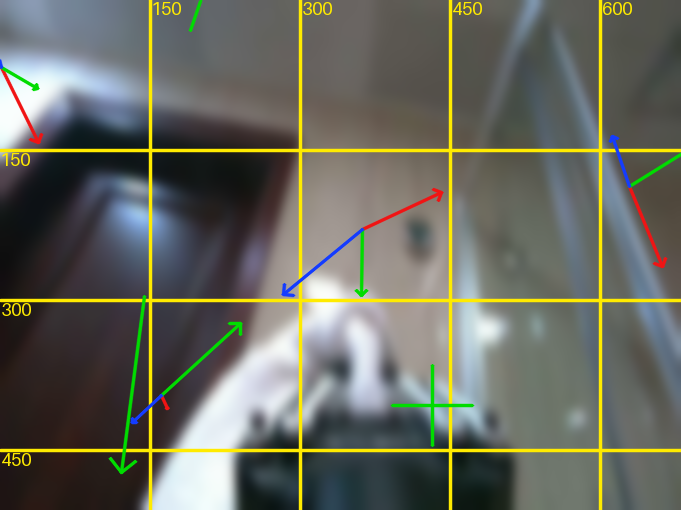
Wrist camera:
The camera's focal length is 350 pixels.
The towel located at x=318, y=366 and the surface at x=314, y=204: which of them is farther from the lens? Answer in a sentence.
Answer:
Of the towel located at x=318, y=366 and the surface at x=314, y=204, the one sitting further away is the surface at x=314, y=204.
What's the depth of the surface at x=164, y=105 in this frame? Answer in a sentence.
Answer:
The estimated depth of the surface at x=164, y=105 from the camera is 1211 millimeters.
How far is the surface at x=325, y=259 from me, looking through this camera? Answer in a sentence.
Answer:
The camera's distance to the surface at x=325, y=259 comes out to 937 millimeters.
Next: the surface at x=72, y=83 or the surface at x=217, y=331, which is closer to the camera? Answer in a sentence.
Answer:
Of the surface at x=72, y=83 and the surface at x=217, y=331, nearest the camera position is the surface at x=217, y=331.
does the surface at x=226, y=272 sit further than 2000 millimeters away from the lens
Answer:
no
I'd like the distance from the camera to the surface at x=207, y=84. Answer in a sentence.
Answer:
The distance between the lens and the surface at x=207, y=84 is 1276 millimeters.
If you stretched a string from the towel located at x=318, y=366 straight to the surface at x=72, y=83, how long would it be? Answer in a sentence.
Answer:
The segment joining the towel located at x=318, y=366 and the surface at x=72, y=83 has a length of 1511 millimeters.
